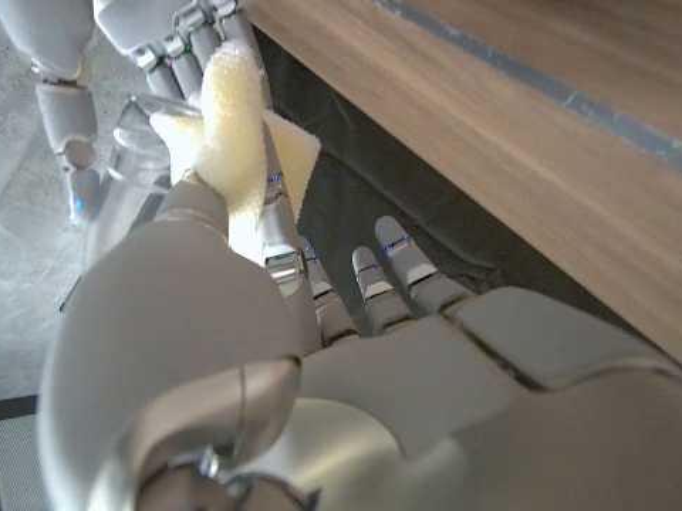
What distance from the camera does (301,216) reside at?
0.58 metres

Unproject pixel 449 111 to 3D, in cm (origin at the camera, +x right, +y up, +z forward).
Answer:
(11.1, 13.9, 35.7)

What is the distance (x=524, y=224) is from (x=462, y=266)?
0.284 ft

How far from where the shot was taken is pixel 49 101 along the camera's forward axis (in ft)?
0.44

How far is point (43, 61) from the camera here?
0.13 metres

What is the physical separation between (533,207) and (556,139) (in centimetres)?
11.9

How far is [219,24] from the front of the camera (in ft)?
0.65

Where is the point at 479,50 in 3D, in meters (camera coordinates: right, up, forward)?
(0.101, 0.141, 0.258)

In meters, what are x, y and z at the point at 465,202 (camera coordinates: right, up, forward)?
(0.175, 0.071, 0.492)

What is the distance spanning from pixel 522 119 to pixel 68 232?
1.09 metres

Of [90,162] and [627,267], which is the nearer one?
[90,162]

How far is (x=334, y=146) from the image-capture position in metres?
0.59

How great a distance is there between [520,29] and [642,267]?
0.744 ft

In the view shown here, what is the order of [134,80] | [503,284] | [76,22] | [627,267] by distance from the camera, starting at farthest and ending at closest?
[134,80]
[503,284]
[627,267]
[76,22]

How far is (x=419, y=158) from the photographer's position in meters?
0.53

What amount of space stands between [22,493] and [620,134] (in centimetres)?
158.3

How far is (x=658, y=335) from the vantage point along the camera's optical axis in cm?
38.3

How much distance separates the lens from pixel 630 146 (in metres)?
0.23

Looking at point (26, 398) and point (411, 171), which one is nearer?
point (411, 171)

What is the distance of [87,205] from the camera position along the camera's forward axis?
5.81 inches

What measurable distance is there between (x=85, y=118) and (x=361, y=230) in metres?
0.42

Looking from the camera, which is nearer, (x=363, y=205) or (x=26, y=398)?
(x=363, y=205)

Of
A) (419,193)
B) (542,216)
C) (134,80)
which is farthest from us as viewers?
(134,80)
